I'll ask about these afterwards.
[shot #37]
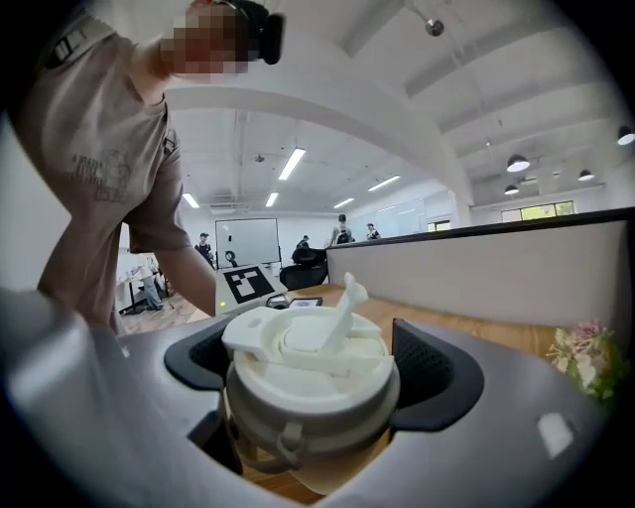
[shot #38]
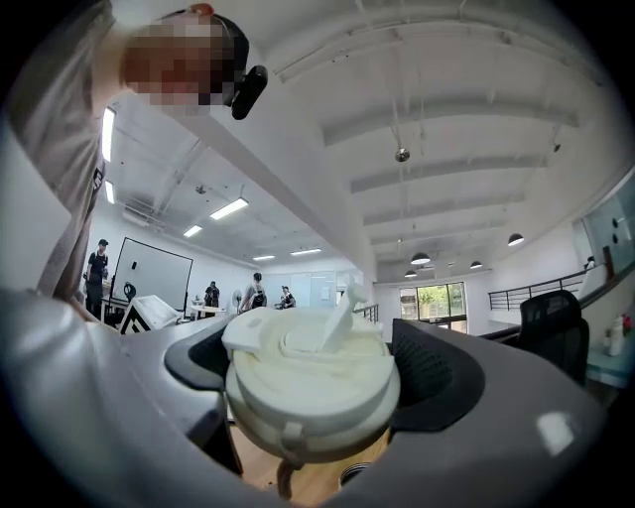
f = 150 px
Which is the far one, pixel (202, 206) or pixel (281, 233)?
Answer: Pixel (281, 233) sits farther back.
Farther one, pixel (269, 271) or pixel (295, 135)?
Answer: Pixel (269, 271) sits farther back.
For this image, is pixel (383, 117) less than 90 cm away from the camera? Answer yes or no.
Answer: No
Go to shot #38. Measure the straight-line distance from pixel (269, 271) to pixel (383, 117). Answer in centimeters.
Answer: Looks like 655 cm.
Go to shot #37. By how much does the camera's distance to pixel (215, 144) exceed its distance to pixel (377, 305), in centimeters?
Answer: Pixel (215, 144) sits 208 cm further back.
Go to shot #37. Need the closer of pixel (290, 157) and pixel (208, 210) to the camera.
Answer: Pixel (290, 157) sits closer.
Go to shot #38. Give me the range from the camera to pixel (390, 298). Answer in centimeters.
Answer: Approximately 626 cm.
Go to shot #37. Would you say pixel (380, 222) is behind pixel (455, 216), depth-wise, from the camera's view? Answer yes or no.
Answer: Yes
